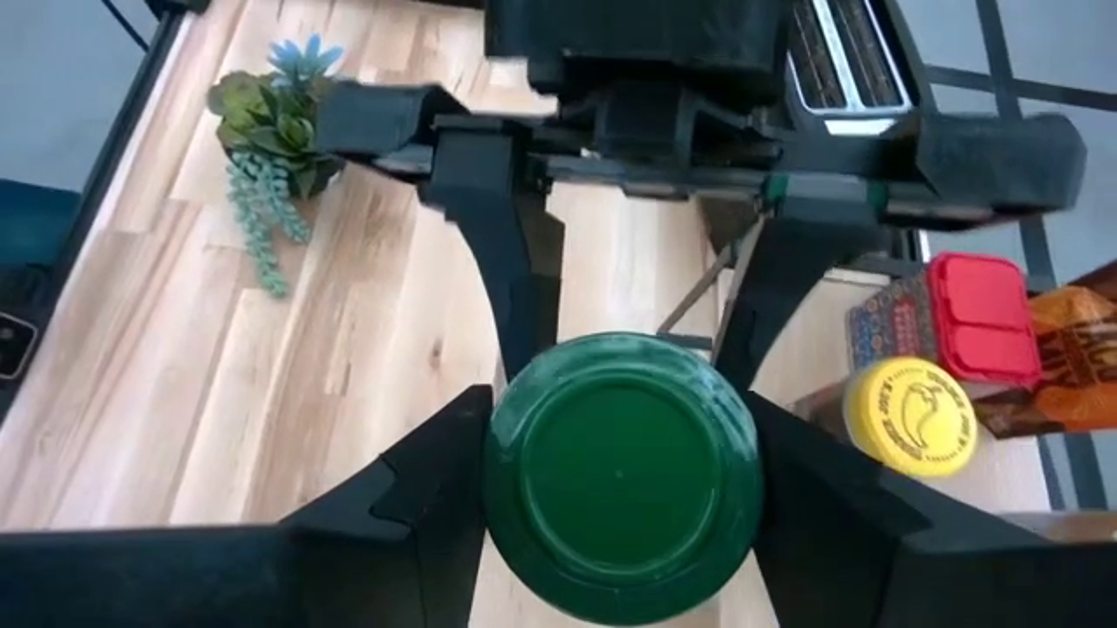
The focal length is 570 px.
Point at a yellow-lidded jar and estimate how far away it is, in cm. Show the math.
Position in the image: (904, 402)
Endpoints: (843, 416), (974, 416)
Span in pixels = 974 − 843 = 131 px
True span ≈ 4.9 cm
Depth = focal length × true span / span in pixels = 570 × 4.9 / 131 = 21.3 cm
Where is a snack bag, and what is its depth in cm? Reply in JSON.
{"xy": [1069, 403], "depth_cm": 28.8}
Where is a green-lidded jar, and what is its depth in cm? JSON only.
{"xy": [625, 473], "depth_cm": 8.5}
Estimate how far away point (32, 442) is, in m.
0.421
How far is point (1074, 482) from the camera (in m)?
1.258
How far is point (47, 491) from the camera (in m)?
0.411
